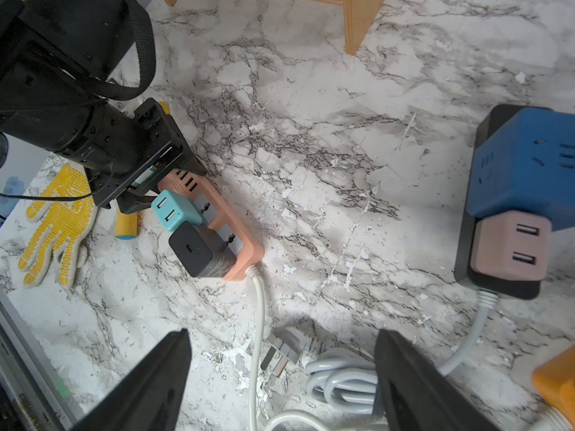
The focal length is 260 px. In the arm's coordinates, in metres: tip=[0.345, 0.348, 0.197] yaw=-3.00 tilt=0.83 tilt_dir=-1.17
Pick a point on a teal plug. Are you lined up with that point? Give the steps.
Teal plug: pixel (174, 210)
Going straight down, the gripper lands at: (325, 315)
Error right in the image ≈ -0.126 m
Error up in the image ≈ 0.088 m
Image right, in the arm's axes = (cos(yaw), sin(yaw)) = (cos(-3.00), sin(-3.00)) = (-0.990, -0.141)
Image up, in the arm's axes = (-sin(yaw), cos(yaw)) = (0.141, -0.990)
Move = error right · image right + error up · image up = -0.126 · (-0.990, -0.141) + 0.088 · (0.141, -0.990) = (0.137, -0.069) m
New position = tip + move = (0.345, 0.348) + (0.137, -0.069) = (0.482, 0.279) m
Distance to move = √(0.137² + (-0.069)²) = 0.153 m
Lined up (within 0.02 m)? 0.153 ≥ 0.02, so no
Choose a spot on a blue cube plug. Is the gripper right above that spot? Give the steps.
Blue cube plug: pixel (553, 163)
Going straight down, the gripper lands at: (325, 315)
Error right in the image ≈ 0.159 m
Error up in the image ≈ 0.093 m
Image right, in the arm's axes = (cos(yaw), sin(yaw)) = (cos(-3.00), sin(-3.00)) = (-0.990, -0.141)
Image up, in the arm's axes = (-sin(yaw), cos(yaw)) = (0.141, -0.990)
Move = error right · image right + error up · image up = 0.159 · (-0.990, -0.141) + 0.093 · (0.141, -0.990) = (-0.144, -0.114) m
New position = tip + move = (0.345, 0.348) + (-0.144, -0.114) = (0.201, 0.234) m
Distance to move = √((-0.144)² + (-0.114)²) = 0.184 m
Lined up (within 0.02 m)? 0.184 ≥ 0.02, so no
